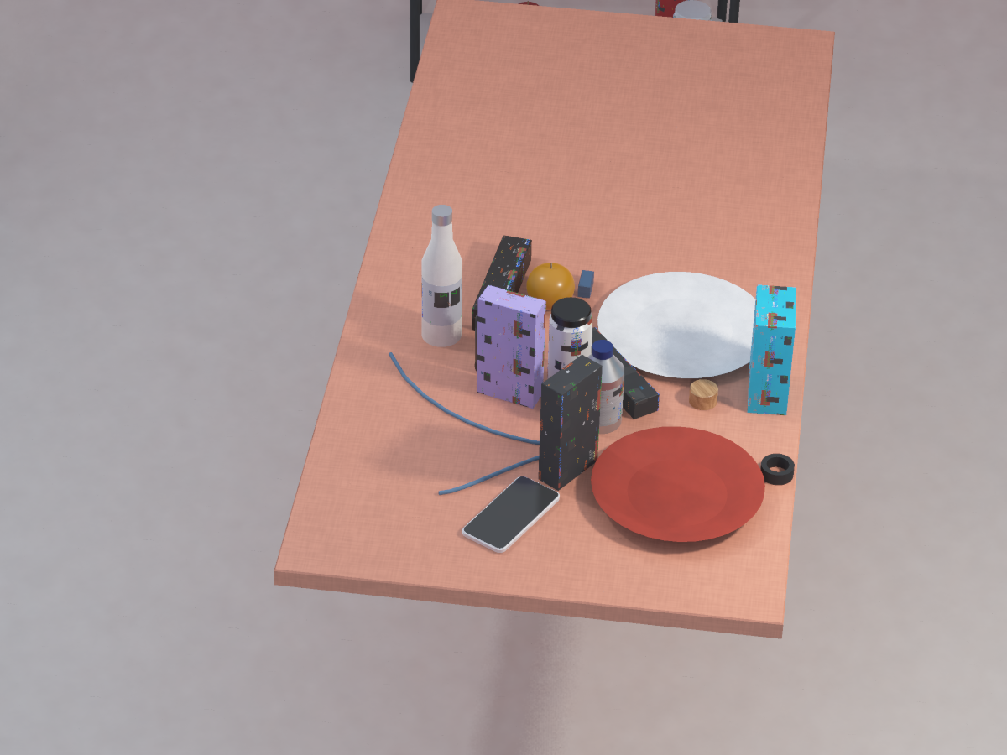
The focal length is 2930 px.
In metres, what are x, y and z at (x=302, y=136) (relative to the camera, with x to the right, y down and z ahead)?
(-0.410, -0.492, 5.977)

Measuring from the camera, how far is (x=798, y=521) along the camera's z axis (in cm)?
510.0

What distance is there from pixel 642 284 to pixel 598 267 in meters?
0.09

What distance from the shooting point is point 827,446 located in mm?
5256

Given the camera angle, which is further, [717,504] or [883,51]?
[883,51]

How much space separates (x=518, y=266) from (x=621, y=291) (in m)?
0.16

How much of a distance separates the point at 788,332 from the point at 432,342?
1.814 feet

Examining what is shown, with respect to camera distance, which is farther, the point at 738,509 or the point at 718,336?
the point at 718,336

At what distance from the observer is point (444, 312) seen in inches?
171.20

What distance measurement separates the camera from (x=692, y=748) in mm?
4679

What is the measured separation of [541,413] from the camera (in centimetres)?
408.2

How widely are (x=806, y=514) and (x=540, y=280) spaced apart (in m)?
0.92

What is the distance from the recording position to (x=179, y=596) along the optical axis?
4.93 meters

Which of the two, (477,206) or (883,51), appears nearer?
(477,206)

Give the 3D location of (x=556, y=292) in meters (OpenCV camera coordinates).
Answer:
(0.080, -0.129, 4.421)

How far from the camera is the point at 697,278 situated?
4.51 metres

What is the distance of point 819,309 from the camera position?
5565 millimetres
